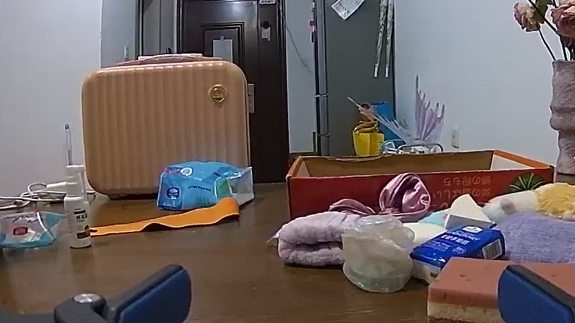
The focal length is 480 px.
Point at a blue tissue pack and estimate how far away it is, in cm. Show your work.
Location: (475, 243)
Edge pixels: (413, 265), (502, 234)
Span in the image = √((502 − 413)² + (265 − 234)²) = 94 px
True span ≈ 8.2 cm
Depth = focal length × true span / span in the image = 480 × 8.2 / 94 = 41.9 cm
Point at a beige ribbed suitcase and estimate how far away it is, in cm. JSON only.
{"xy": [159, 112], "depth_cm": 79.0}
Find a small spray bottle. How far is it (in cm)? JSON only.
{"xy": [77, 210], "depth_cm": 49.1}
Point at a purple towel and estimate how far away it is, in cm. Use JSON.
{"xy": [536, 237], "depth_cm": 40.3}
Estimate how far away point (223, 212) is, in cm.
65.1
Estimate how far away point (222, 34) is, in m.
4.967
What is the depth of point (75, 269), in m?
0.423
